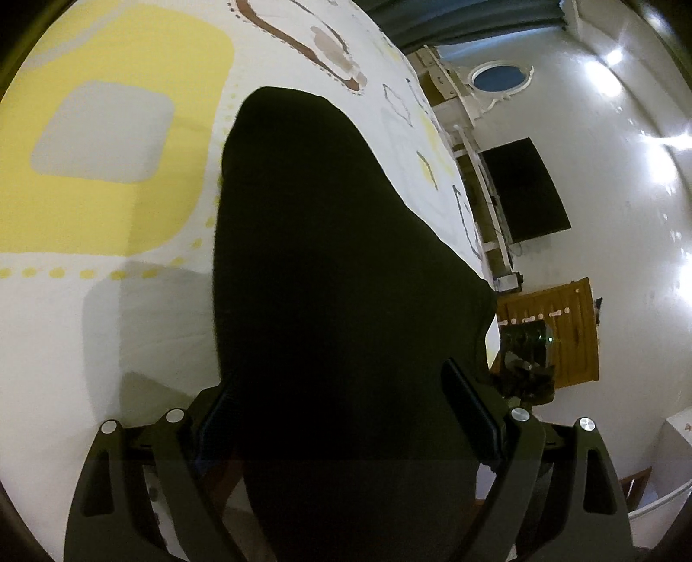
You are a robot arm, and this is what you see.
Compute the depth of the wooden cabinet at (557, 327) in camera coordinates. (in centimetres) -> 126.6cm
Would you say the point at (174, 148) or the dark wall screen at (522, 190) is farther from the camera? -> the dark wall screen at (522, 190)
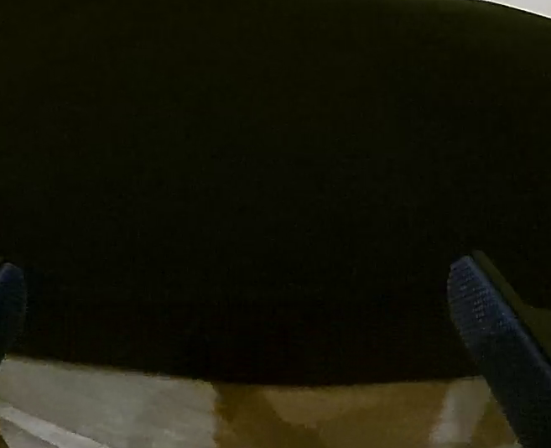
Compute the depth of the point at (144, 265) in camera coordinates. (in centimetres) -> 18.5cm
